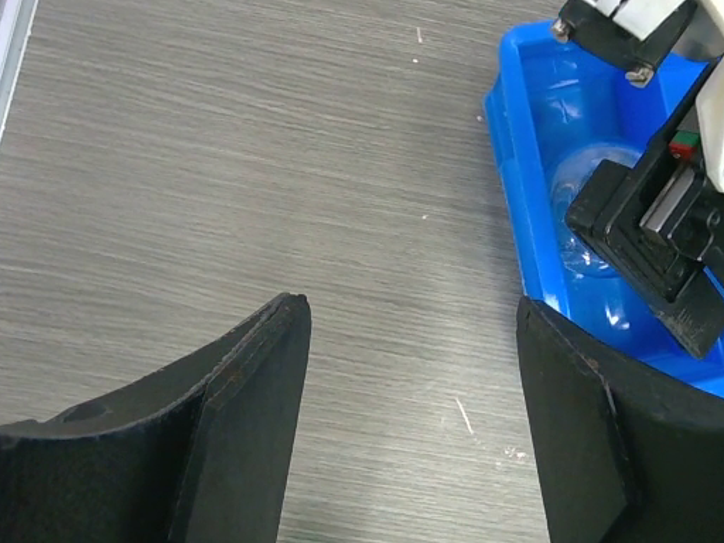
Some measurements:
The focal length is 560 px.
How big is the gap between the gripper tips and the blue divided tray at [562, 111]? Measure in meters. Roughly 0.246 meters.
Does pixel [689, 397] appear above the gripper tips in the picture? No.
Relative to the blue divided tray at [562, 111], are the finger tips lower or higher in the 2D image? Lower.
